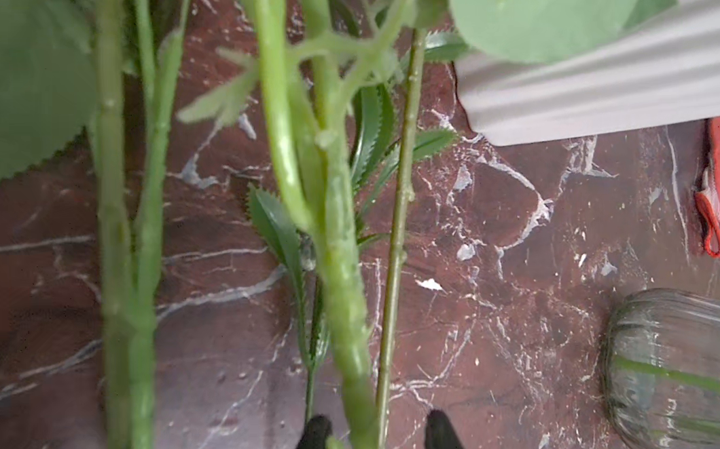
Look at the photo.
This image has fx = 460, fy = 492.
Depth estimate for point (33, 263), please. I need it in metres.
approximately 0.110 metres
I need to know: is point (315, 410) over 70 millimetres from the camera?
yes
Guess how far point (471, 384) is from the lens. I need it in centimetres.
approximately 21.5 centimetres
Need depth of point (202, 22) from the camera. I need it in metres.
approximately 0.133 metres
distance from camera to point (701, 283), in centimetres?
approximately 45.7 centimetres
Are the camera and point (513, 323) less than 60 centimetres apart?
yes
